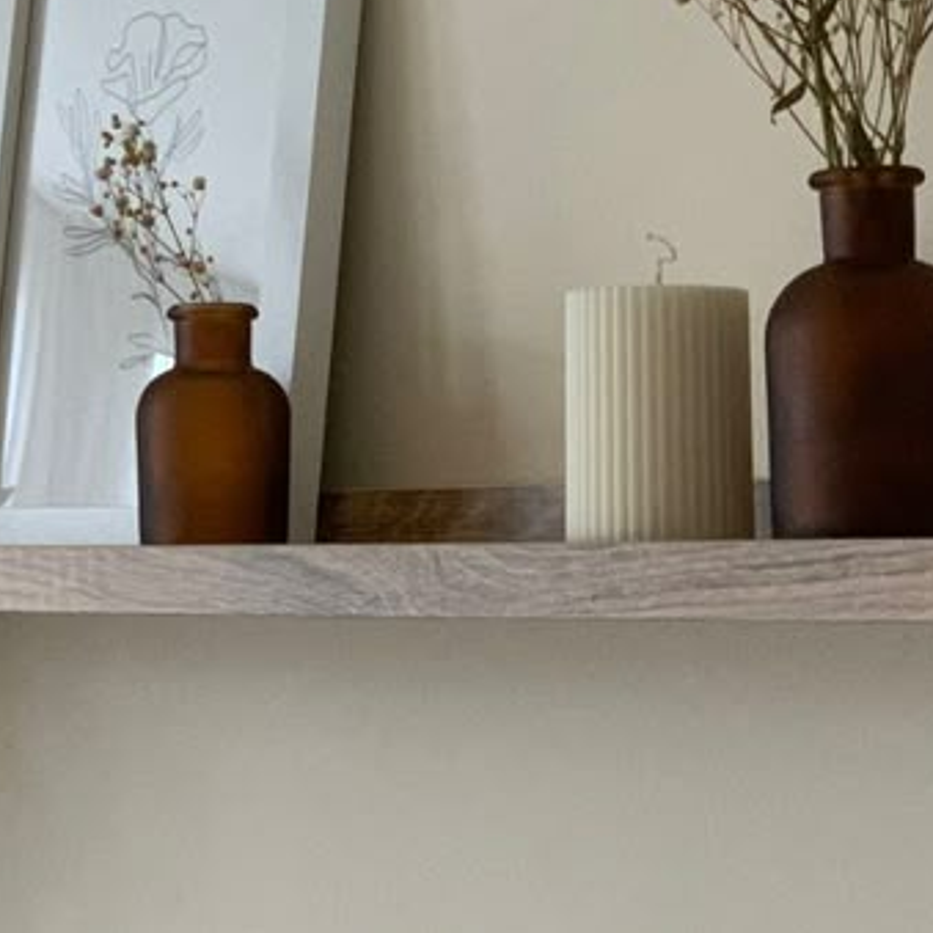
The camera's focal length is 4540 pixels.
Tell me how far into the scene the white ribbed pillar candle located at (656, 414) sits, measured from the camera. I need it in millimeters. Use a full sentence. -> The camera is separated from the white ribbed pillar candle located at (656, 414) by 1583 mm.
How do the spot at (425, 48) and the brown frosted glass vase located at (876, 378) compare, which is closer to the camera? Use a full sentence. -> In the comparison between the spot at (425, 48) and the brown frosted glass vase located at (876, 378), the closer to the camera is the brown frosted glass vase located at (876, 378).
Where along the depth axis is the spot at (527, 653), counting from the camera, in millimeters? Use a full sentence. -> The distance from the camera to the spot at (527, 653) is 1729 mm.
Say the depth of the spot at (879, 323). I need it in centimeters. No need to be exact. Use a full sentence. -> Seen from the camera, the spot at (879, 323) lies at a depth of 153 cm.
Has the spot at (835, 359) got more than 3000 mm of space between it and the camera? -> No.
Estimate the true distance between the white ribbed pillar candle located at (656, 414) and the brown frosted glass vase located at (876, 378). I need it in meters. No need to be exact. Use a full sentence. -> In the real scene, the white ribbed pillar candle located at (656, 414) and the brown frosted glass vase located at (876, 378) are separated by 0.09 m, point to point.
